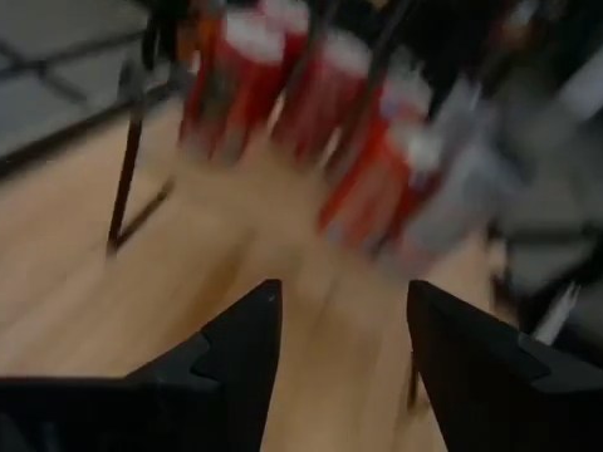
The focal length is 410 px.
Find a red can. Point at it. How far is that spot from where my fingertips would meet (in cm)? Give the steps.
Where the fingertips would meet: at (348, 300), depth ≈ 11.0 cm
Red can: at (228, 106), depth ≈ 33.4 cm
Forward = object depth - fingertip depth = 33.4 - 11.0 = 22.4 cm
Right of the fingertips ≈ -7.8 cm
Down from the fingertips ≈ -12.1 cm
Distance = √(forward² + right² + down²) = √(22.4² + (-7.8)² + (-12.1)²) = 26.6 cm
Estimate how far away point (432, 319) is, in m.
0.088
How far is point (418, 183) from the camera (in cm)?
32.8
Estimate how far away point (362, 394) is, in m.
0.478
